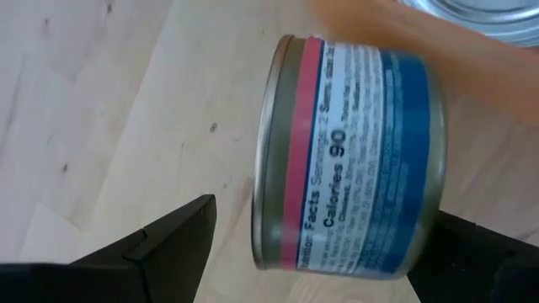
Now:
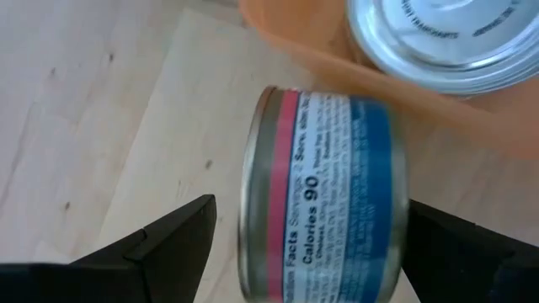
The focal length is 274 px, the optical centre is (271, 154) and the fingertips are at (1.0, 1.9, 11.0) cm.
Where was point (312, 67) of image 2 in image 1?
[329, 21]
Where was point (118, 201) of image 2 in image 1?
[118, 163]
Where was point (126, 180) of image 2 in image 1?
[127, 142]
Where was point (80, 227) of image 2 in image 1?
[79, 190]
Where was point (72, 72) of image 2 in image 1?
[68, 24]
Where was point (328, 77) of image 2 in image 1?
[349, 26]
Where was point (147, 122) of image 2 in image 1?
[149, 80]
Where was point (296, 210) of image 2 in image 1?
[320, 167]
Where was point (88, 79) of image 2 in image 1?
[85, 32]
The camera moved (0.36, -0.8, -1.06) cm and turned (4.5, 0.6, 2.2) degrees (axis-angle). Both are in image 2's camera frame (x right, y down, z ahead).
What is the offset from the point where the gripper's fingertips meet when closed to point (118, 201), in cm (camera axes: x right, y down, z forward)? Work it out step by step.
Match in image 1: (118, 163)
Lens distortion: small
With the camera's turn undone = (118, 163) rotated by (-4.5, -0.6, -2.2) degrees = (114, 191)
Shift in y = 191 − 201 = -10 px
Pixels from centre = 191 − 154 = 37 px
Depth = (focal length × move down − pixels from centre × move ahead) / shift = (274 × (-0.8) − 37 × (-1.06)) / (-10) = (-219.2 − (-39.22)) / (-10) = -179.98 / (-10) = 18.0 cm
Right of the camera = (x − centre x) × depth / focal length = (118 − 271) × 18.0 / 274 = -10.1 cm
Down from the camera = (y − centre y) × depth / focal length = (201 − 154) × 18.0 / 274 = 3.1 cm
Offset = (right, down, depth) − fingertips = (-10.1, 3.1, 18.0) − (1.0, 1.9, 11.0) = (-11.1, 1.2, 7.0) cm
Is that point where the fingertips would close? no
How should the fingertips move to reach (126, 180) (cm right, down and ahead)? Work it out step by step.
Match in image 1: (127, 142)
Lens distortion: small
With the camera's turn undone = (127, 142) rotated by (-4.5, -0.6, -2.2) degrees = (123, 169)
Shift in y = 169 − 180 = -11 px
Pixels from centre = 169 − 154 = 15 px
Depth = (focal length × move down − pixels from centre × move ahead) / shift = (274 × (-0.8) − 15 × (-1.06)) / (-11) = (-219.2 − (-15.9)) / (-11) = -203.3 / (-11) = 18.5 cm
Right of the camera = (x − centre x) × depth / focal length = (126 − 271) × 18.5 / 274 = -9.8 cm
Down from the camera = (y − centre y) × depth / focal length = (180 − 154) × 18.5 / 274 = 1.8 cm
Offset = (right, down, depth) − fingertips = (-9.8, 1.8, 18.5) − (1.0, 1.9, 11.0) = (-10.8, -0.1, 7.5) cm
Is that point where the fingertips would close? no
